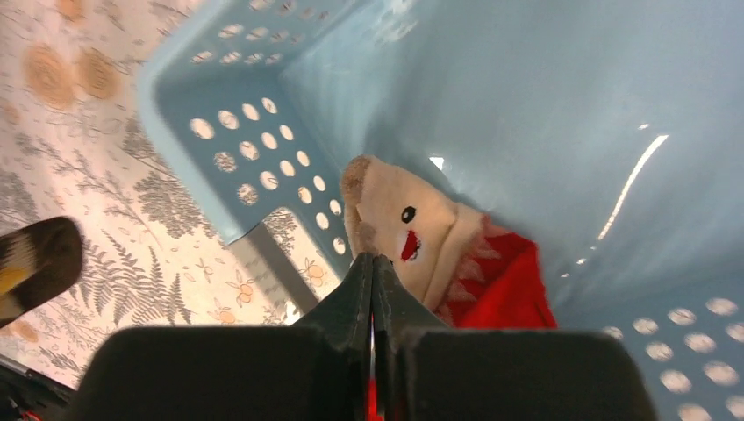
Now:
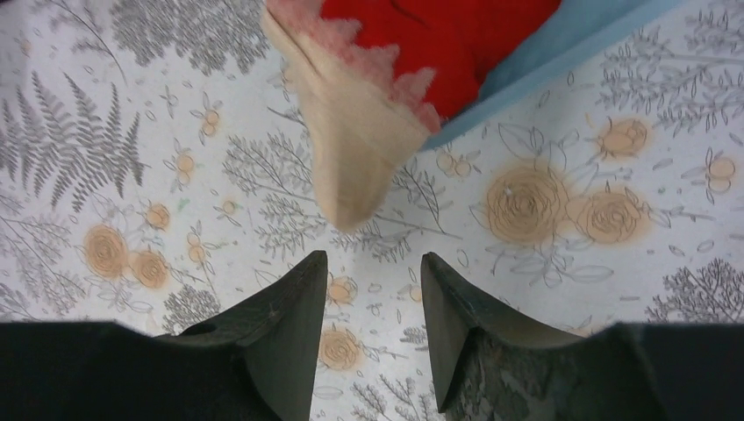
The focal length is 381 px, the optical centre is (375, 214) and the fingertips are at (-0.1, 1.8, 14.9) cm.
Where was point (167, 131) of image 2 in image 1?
[206, 291]
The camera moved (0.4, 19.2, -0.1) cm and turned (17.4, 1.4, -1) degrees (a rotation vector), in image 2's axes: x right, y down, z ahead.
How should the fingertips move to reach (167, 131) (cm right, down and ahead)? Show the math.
Same point in image 1: (206, 291)
Lens distortion: small
Corrected for the turn = (206, 291) rotated by (-17.4, -1.4, 1) degrees = (171, 422)
Disparity in y = 422 - 131 = 291 px
Pixels from centre = 422 - 214 = 208 px
Depth = (focal length * move down - pixels from centre * move ahead) / disparity = (381 * 19.2 - 208 * (-0.1)) / 291 = (7315.2 - (-20.8)) / 291 = 7336 / 291 = 25.2 cm
Right of the camera ~ -13.9 cm
Down from the camera ~ -5.6 cm
Offset = (right, down, depth) - fingertips = (-13.9, -5.6, 25.2) - (-0.1, 1.8, 14.9) = (-13.8, -7.4, 10.3) cm
Would closing now pinch that exact spot? no
